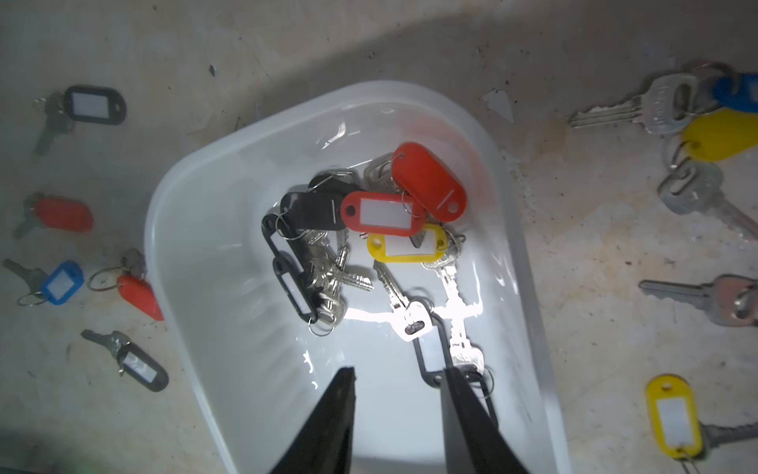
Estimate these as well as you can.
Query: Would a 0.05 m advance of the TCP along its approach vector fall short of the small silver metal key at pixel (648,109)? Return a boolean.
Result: true
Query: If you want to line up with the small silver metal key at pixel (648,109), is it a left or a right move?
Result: right
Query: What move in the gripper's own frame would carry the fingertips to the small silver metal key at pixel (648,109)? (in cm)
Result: The gripper should go 12.7 cm to the right, 8.0 cm up and 7.9 cm forward.
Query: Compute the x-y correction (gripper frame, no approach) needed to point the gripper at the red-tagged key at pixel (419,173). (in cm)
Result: The alignment correction needed for the red-tagged key at pixel (419,173) in the gripper frame is 1.7 cm to the right and 5.0 cm up.
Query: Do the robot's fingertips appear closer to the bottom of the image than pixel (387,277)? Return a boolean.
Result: True.
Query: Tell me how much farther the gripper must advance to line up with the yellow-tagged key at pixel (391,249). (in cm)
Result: Roughly 8.0 cm ahead of the tips.
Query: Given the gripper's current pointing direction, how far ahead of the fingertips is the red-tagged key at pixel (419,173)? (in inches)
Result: 3.1 in ahead.
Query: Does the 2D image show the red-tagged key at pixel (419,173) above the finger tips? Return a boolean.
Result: True.
